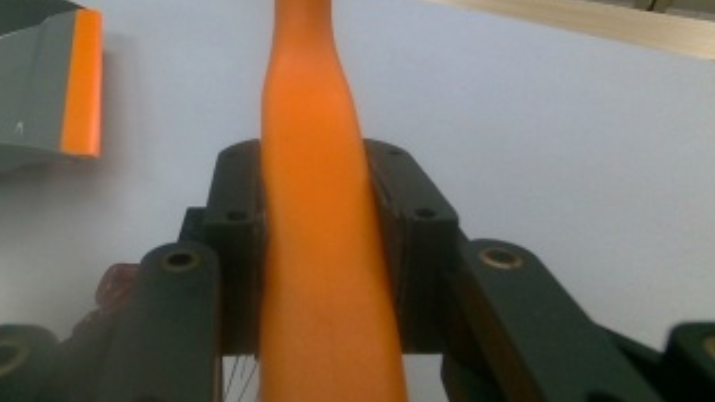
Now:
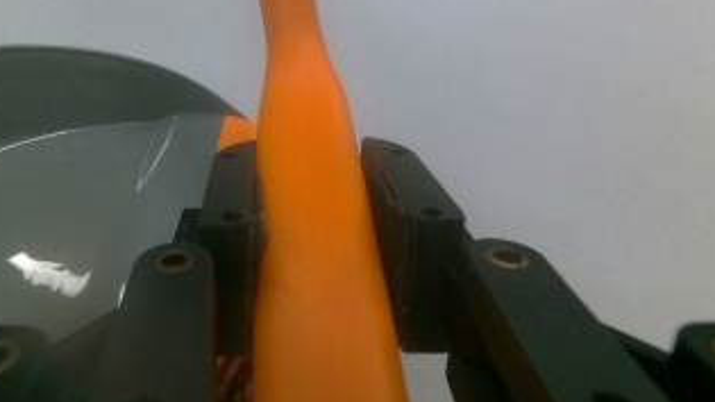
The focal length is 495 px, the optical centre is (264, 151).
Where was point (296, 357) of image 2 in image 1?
moved
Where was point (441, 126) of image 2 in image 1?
hidden
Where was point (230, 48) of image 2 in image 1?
[144, 116]
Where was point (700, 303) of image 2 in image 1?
hidden
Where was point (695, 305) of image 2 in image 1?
hidden
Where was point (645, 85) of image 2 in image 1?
[489, 132]
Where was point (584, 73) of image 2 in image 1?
[438, 124]
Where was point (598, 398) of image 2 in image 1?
on the gripper
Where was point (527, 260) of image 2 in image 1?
on the gripper
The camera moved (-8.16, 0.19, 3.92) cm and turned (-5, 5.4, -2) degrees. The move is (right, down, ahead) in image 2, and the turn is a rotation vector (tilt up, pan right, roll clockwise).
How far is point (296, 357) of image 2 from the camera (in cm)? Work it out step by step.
Same point in image 1: it moved, so can't triangulate
Depth by eye ~ 7.1 cm
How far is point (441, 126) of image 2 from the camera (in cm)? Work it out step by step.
Same point in image 1: hidden, so can't triangulate
Depth by eye ~ 20.5 cm
